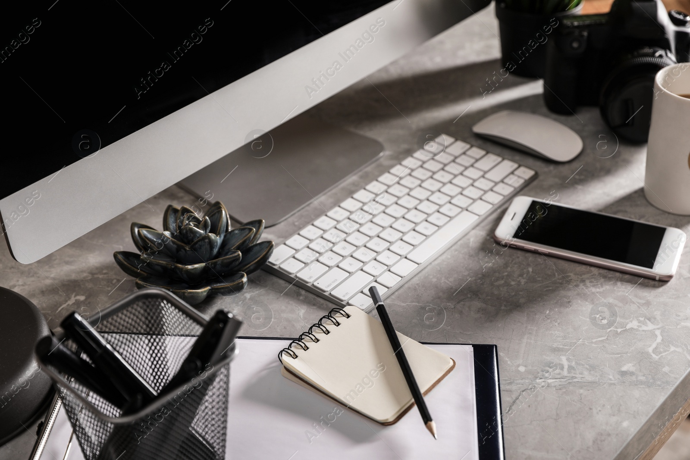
In real life, the beige notebook cover at (364, 367) is about four inches long.
Comparing how far the beige notebook cover at (364, 367) and the smartphone at (591, 238) are from the camera, the nearer is the beige notebook cover.
Looking at the white keyboard at (399, 221) and the pencil at (402, 361), the camera sits closer to the pencil.
